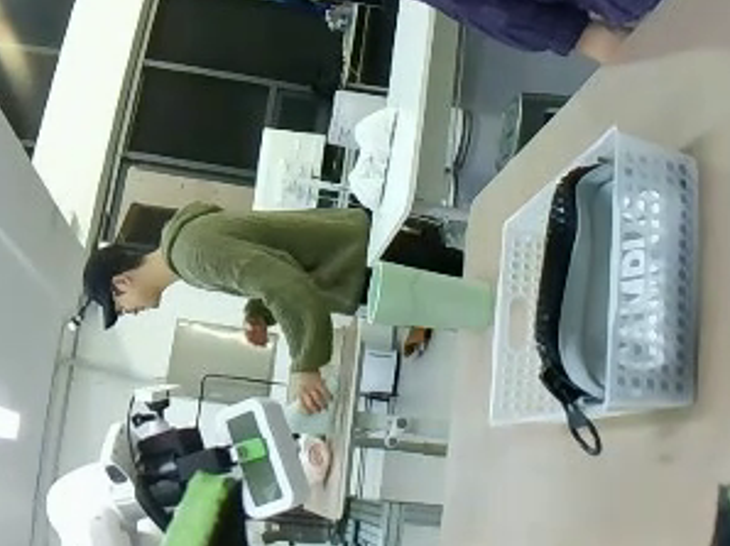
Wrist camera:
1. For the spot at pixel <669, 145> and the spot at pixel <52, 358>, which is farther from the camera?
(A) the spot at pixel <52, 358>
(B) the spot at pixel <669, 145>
(A)
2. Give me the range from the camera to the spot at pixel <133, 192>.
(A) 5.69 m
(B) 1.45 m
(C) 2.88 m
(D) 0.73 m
(A)
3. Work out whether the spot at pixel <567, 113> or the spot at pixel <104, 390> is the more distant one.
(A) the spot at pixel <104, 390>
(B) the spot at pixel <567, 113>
(A)
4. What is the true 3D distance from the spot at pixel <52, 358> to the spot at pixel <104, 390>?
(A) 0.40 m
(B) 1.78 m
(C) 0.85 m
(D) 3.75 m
(A)
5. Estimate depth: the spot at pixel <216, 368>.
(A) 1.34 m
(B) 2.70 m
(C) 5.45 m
(C)
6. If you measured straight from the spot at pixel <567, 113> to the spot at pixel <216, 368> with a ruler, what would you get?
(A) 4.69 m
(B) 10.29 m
(A)
